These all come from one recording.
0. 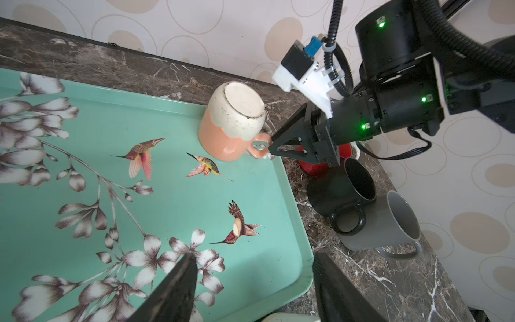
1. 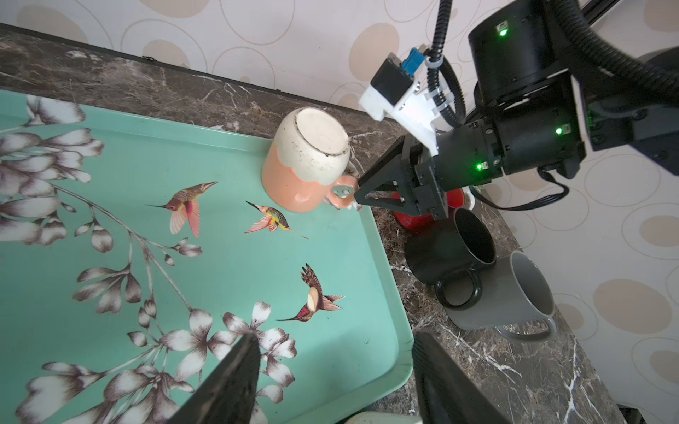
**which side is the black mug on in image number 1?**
right

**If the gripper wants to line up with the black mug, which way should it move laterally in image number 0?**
right

